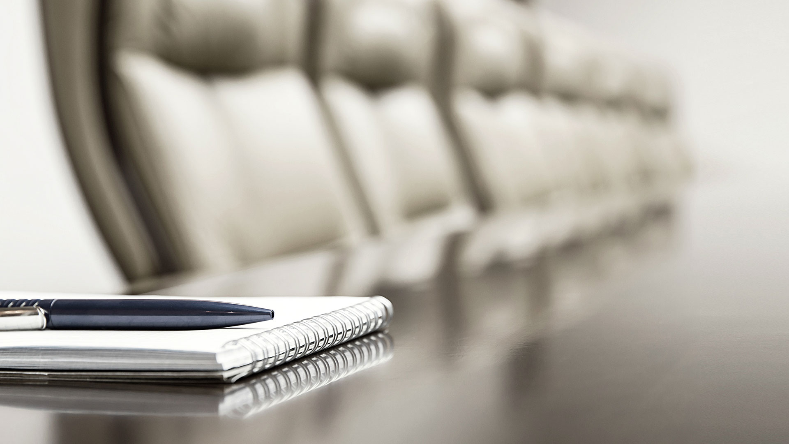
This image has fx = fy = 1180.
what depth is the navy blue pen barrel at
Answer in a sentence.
The depth of the navy blue pen barrel is 39.5 centimetres.
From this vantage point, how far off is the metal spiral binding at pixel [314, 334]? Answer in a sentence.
The photo places the metal spiral binding at pixel [314, 334] at a depth of 38.8 centimetres.
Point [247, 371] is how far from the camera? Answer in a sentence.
Relative to the camera, point [247, 371] sits at a depth of 36.0 centimetres.
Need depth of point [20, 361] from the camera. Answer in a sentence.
Seen from the camera, point [20, 361] lies at a depth of 37.6 centimetres.
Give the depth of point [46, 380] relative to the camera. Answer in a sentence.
The depth at point [46, 380] is 37.6 centimetres.
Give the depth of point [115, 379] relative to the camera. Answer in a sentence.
The photo places point [115, 379] at a depth of 36.9 centimetres.
